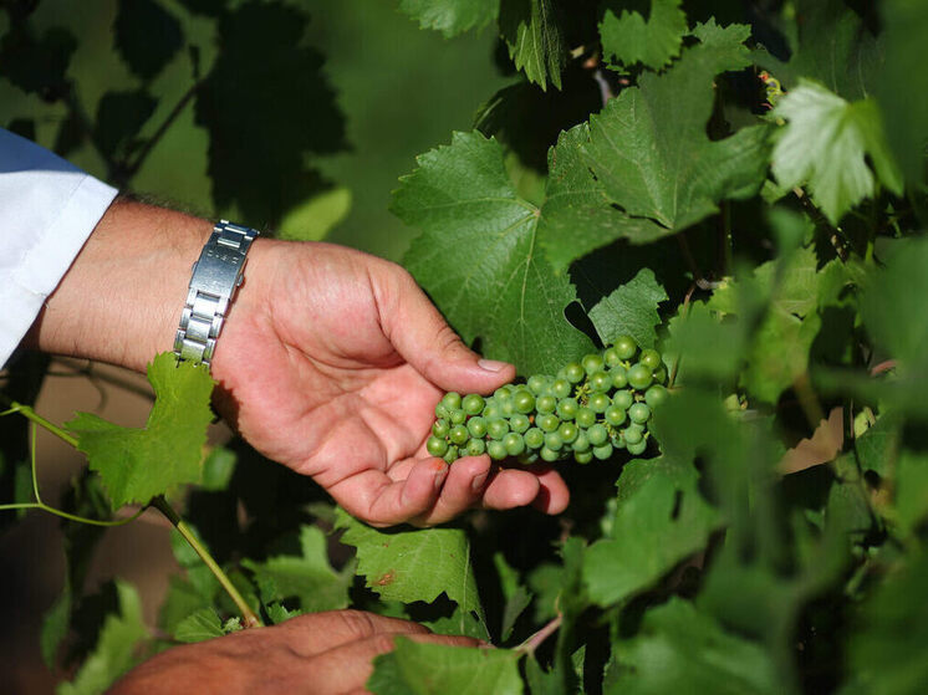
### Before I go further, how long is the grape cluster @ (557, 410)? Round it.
I'd say 10 cm.

